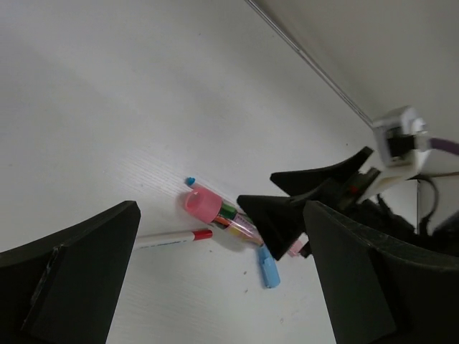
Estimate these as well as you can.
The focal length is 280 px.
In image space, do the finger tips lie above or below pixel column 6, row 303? Above
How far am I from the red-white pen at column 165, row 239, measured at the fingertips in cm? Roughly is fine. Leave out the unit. 24
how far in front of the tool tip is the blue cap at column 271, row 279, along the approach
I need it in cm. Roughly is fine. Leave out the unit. 7
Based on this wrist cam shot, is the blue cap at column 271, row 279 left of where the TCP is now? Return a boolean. False
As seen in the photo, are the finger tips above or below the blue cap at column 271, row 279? Above
